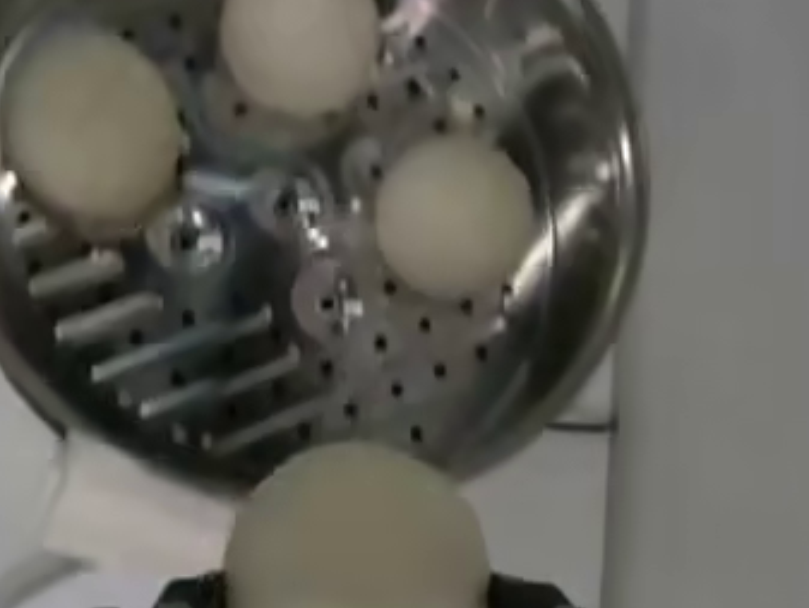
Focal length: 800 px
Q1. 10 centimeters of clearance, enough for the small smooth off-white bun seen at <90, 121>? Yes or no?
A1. yes

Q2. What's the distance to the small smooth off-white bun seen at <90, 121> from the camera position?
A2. That's 32.5 centimeters.

